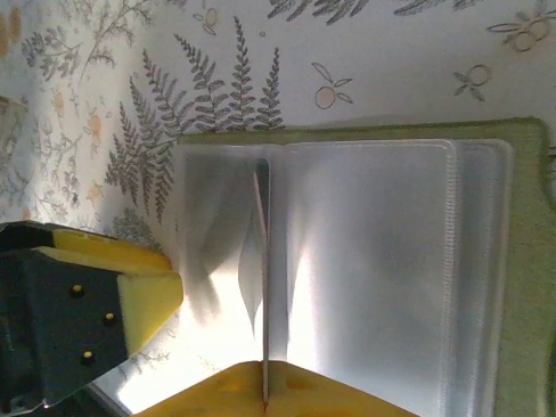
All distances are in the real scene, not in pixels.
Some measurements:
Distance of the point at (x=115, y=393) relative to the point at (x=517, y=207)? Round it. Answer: Roughly 0.29 meters
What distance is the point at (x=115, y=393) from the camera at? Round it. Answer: Roughly 0.31 meters
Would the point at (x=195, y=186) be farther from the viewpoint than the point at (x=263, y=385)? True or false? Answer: True
